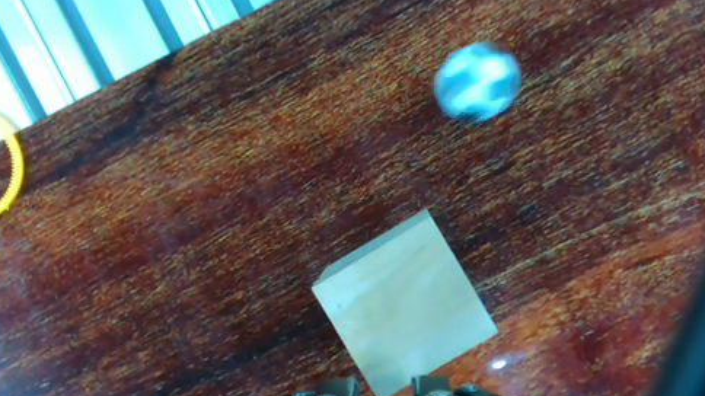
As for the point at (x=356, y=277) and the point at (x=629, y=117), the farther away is the point at (x=629, y=117).
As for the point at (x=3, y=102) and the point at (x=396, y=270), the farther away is the point at (x=3, y=102).
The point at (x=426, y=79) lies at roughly 13.2 inches from the camera.
